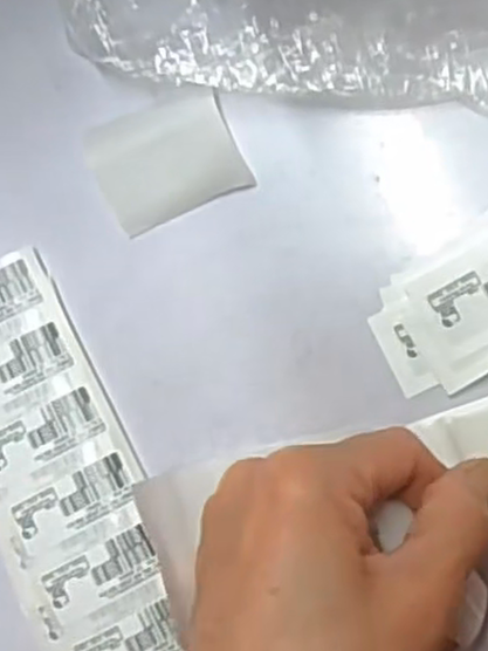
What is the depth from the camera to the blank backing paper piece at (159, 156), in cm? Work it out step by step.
Edges: (99, 190), (232, 132)
Physical size parallel to the image plane ≈ 5.1 cm
Size in the image = √((232 - 99)² + (190 - 132)²) = 145 px
Focal length ≈ 840 px
Distance = focal length × physical size / size in the image = 840 × 5.1 / 145 = 29.5 cm
